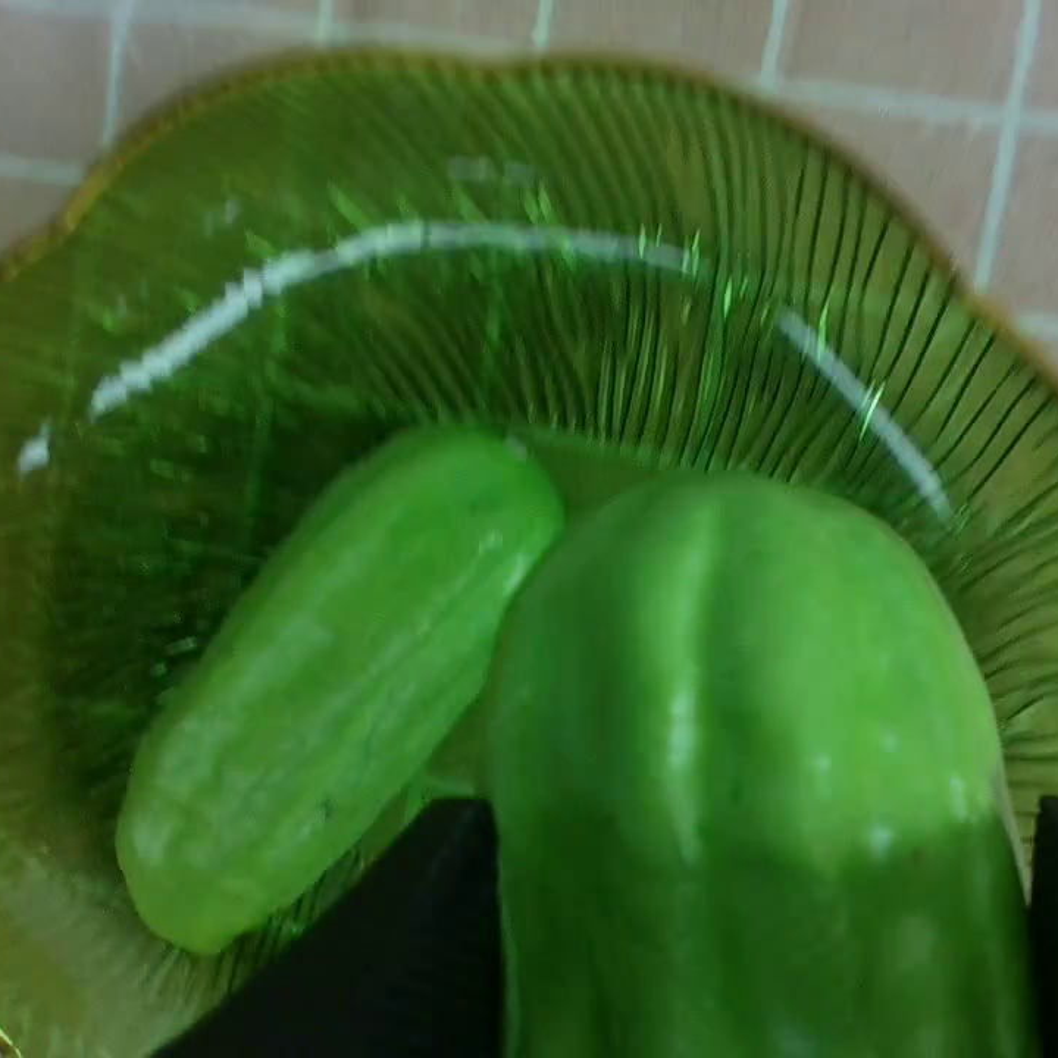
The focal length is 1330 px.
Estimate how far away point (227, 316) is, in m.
0.277
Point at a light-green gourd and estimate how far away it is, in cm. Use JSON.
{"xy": [338, 684], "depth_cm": 25.0}
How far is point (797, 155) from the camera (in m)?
0.259
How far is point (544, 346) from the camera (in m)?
0.272
